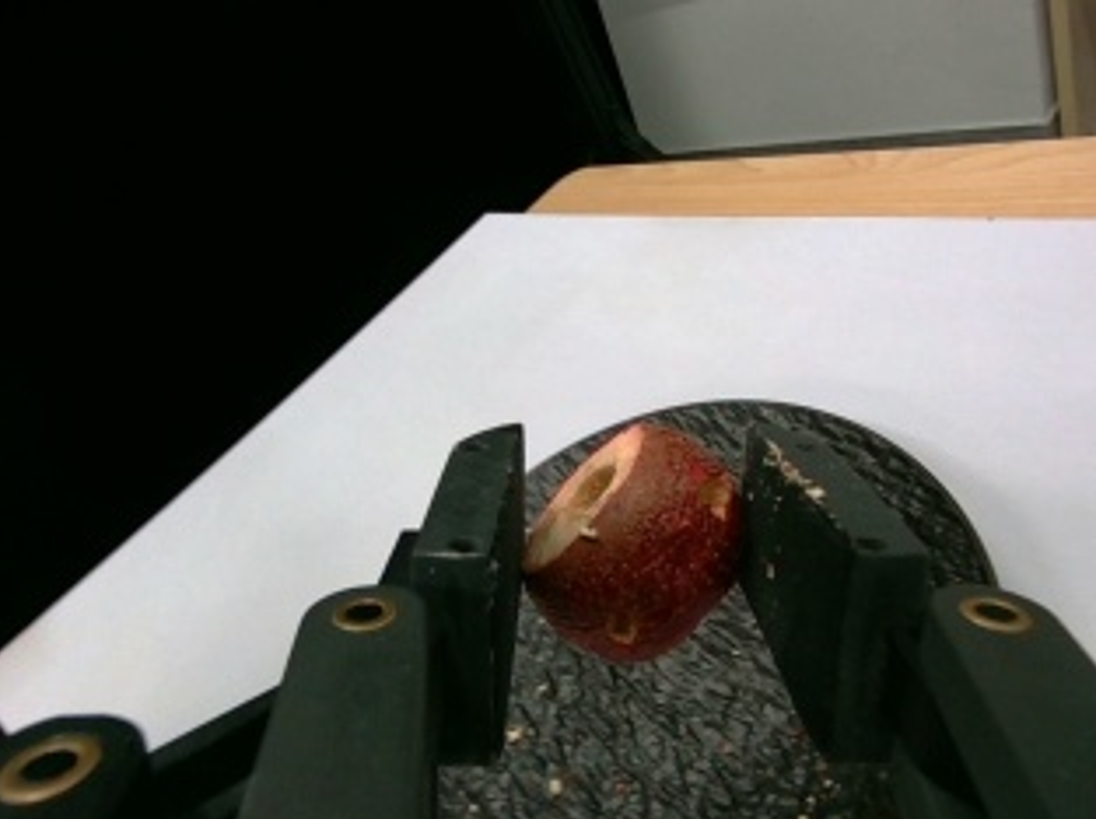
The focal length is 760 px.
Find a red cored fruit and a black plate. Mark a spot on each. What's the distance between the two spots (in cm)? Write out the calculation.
Red cored fruit: pixel (632, 540), depth ≈ 8.8 cm
Black plate: pixel (660, 747), depth ≈ 22.9 cm
Offset across the image ≈ 8.7 cm
Depth offset = 22.9 − 8.8 = 14.1 cm
Straight-line distance = √(offset across the image² + depth offset²) = √(8.7² + 14.1²) = 16.6 cm
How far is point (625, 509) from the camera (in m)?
0.09
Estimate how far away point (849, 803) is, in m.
0.19
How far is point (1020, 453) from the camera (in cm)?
25.4
